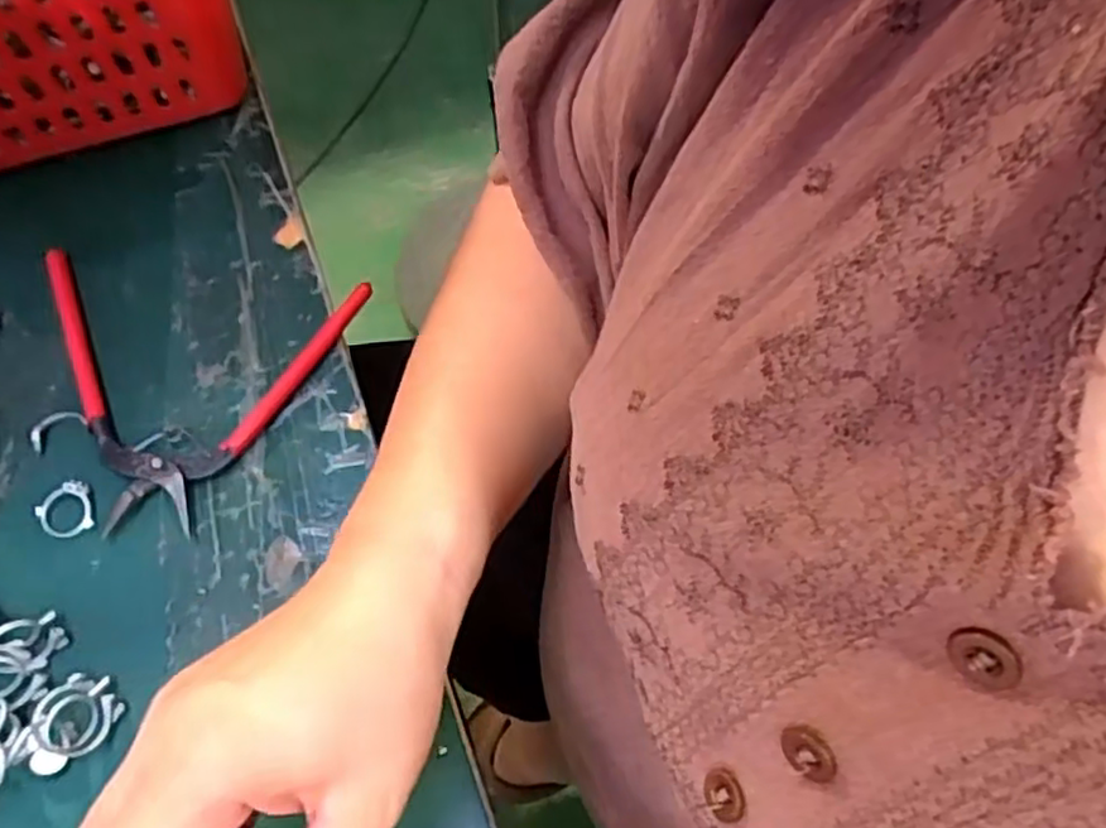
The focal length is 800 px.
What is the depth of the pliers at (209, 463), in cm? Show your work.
Opposite edges: (51, 291), (372, 291)
Real size parallel to the image plane ≈ 14.3 cm
Apparent size = 372 - 51 = 321 px
Distance = focal length · real size / apparent size = 800 · 14.3 / 321 = 35.6 cm
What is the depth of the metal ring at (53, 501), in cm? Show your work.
Opposite edges: (34, 509), (93, 509)
Real size parallel to the image plane ≈ 2.5 cm
Apparent size = 93 - 34 = 59 px
Distance = focal length · real size / apparent size = 800 · 2.5 / 59 = 33.9 cm
